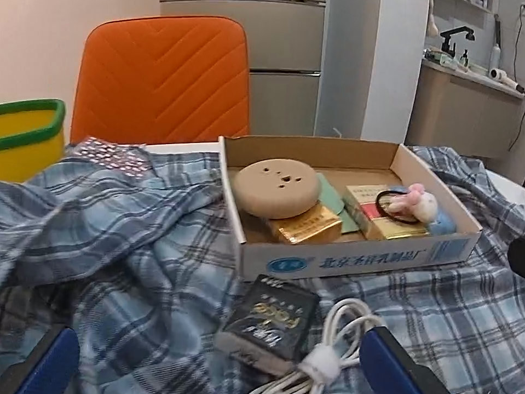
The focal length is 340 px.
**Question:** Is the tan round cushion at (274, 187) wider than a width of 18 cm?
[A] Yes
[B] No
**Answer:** B

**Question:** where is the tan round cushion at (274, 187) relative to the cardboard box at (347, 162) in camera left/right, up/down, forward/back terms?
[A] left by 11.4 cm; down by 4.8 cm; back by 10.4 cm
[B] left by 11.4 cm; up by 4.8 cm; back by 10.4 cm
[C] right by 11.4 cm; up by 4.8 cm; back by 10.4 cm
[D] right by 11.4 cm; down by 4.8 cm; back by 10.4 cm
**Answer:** A

